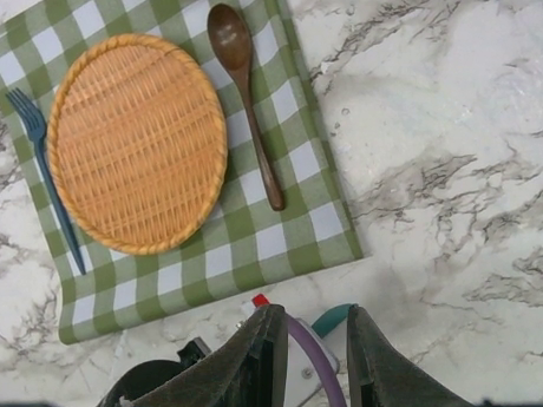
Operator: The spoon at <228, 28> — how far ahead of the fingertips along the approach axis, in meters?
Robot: 0.298 m.
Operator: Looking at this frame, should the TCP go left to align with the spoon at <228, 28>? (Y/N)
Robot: Y.
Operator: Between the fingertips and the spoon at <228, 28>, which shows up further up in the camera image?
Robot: The spoon at <228, 28>.
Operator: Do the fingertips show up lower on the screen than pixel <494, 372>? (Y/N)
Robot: N.
